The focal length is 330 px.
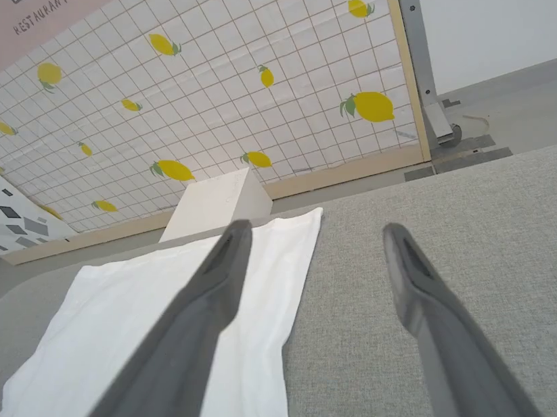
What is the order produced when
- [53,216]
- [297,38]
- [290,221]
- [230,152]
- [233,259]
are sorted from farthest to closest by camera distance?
1. [53,216]
2. [230,152]
3. [297,38]
4. [290,221]
5. [233,259]

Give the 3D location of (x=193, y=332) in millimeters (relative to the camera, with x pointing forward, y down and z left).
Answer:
(73, 27, 18)

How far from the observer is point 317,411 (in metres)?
0.208

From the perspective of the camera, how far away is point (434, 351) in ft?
0.232

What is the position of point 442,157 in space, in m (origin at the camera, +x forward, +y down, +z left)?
(0.821, -0.131, -0.426)

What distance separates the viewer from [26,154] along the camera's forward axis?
1.059 metres

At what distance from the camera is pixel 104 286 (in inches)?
16.86

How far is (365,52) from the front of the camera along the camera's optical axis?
2.209 feet

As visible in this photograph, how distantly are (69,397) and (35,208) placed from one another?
118.0 centimetres

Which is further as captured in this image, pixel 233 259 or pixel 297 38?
pixel 297 38

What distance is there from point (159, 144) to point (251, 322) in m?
0.787

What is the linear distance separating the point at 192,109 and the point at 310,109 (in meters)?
0.301

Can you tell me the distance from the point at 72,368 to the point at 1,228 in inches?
55.09

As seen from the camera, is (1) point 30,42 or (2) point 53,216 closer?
(1) point 30,42

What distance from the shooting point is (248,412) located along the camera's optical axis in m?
0.227

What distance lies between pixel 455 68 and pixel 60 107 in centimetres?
105.9

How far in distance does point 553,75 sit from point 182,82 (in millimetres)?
959

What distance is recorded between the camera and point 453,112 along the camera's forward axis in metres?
0.924

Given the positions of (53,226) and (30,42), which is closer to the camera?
(30,42)

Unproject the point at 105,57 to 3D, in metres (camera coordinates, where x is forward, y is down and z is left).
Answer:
(0.784, -0.352, 0.400)

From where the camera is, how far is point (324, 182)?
952 mm

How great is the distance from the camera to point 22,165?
110.2 cm

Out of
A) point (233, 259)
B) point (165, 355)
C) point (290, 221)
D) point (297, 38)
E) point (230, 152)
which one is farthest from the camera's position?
point (230, 152)
